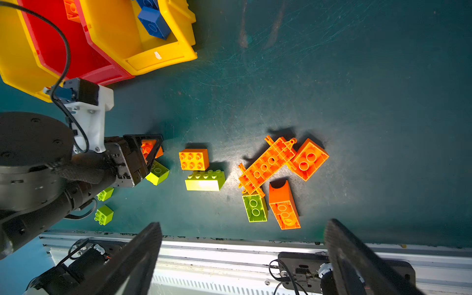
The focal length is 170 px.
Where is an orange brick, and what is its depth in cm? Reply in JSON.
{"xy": [281, 198], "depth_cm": 24.8}
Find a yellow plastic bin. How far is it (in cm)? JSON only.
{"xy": [138, 58], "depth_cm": 24.7}
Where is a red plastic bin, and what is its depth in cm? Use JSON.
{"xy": [89, 57], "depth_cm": 30.9}
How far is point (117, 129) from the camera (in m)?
0.354
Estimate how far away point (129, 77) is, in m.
0.276
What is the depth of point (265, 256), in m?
0.321
